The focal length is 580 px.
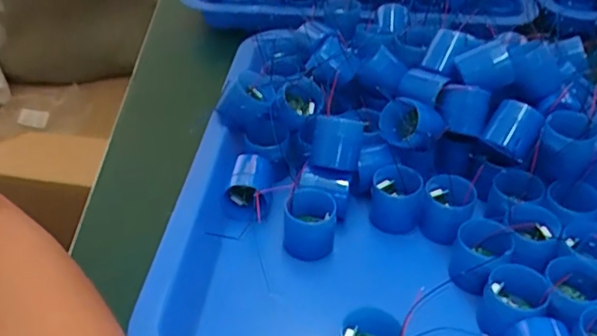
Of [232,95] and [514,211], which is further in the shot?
[232,95]

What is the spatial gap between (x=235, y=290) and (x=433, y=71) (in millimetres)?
196

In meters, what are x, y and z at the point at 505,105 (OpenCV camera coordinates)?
(0.129, -0.039, 0.360)

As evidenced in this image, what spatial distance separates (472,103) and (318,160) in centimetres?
10.5

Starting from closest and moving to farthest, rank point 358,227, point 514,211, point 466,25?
point 514,211
point 358,227
point 466,25

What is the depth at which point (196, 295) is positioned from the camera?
30.4cm

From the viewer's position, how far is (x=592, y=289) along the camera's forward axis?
28.7 cm

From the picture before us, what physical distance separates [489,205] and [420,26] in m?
0.157

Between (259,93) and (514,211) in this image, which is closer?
(514,211)

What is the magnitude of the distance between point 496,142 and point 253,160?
152mm

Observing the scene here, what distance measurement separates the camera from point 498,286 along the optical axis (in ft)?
0.967

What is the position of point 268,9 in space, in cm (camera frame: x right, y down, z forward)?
(-2.7, -14.2, 51.7)

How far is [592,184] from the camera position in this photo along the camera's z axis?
344mm

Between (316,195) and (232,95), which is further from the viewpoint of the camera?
(232,95)

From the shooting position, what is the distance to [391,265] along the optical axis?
13.51 inches

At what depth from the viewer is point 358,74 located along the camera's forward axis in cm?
40.2

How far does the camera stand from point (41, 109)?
1.621m

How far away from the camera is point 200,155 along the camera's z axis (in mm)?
359

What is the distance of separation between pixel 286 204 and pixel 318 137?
0.049 metres

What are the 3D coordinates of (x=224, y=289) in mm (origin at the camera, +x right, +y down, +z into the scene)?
(-41, 68, 321)

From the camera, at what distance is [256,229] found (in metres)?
0.337

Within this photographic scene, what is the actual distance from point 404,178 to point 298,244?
74mm

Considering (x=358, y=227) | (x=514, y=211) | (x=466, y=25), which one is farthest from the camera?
(x=466, y=25)
